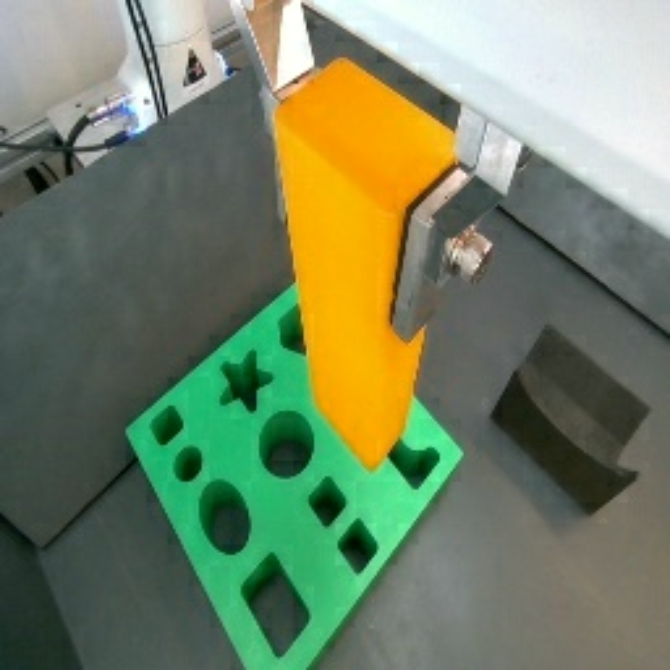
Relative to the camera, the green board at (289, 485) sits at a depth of 37 centimeters.
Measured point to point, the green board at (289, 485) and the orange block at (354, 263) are 27 centimeters apart.
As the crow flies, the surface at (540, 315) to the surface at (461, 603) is 30 centimeters.
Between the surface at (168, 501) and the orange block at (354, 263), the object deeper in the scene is the surface at (168, 501).
